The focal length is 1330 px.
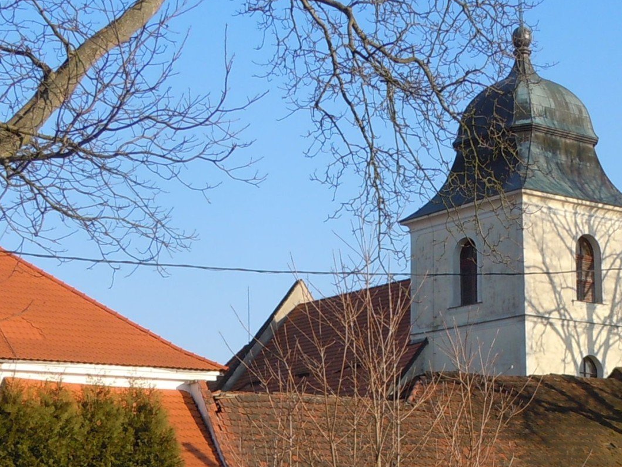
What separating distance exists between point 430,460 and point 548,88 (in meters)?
26.5

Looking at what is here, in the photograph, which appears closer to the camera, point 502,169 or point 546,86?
point 502,169

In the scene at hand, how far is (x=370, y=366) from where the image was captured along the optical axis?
21.8ft

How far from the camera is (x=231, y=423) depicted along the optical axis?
23.2 meters

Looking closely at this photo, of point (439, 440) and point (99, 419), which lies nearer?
point (439, 440)

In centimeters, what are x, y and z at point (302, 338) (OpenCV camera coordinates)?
(-25, 326, 4120)

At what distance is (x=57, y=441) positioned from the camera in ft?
56.5

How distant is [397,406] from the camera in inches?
253

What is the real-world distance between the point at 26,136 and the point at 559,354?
29.0 metres

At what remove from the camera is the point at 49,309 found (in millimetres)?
27611

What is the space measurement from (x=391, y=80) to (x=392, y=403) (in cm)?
552

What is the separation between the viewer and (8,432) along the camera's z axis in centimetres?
1684

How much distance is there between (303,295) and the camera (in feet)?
148

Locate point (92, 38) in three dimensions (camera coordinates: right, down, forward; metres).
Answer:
(-1.64, -1.47, 10.25)

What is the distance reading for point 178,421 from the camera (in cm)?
2391

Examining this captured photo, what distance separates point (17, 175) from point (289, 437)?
3.68m

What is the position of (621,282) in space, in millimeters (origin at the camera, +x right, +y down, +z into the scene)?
(9288, 1472, 39162)

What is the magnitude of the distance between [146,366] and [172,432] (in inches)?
324

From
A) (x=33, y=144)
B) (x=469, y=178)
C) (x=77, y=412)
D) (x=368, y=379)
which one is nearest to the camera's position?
(x=368, y=379)

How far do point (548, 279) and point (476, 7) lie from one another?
26130mm

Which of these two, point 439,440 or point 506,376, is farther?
point 506,376

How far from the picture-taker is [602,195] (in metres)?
38.8

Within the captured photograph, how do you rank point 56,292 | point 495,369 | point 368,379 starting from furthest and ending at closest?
point 495,369
point 56,292
point 368,379
